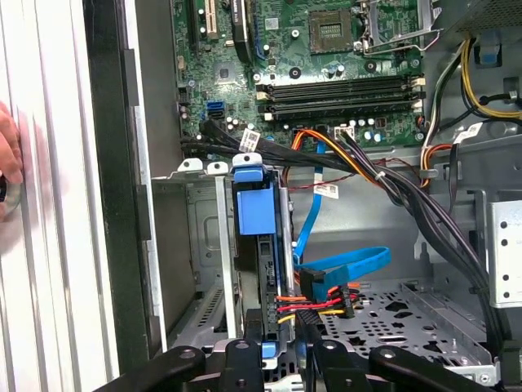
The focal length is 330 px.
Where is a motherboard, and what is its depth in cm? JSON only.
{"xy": [272, 67], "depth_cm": 32.8}
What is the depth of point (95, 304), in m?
0.369
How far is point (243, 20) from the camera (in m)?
0.259
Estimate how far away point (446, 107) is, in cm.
32.9
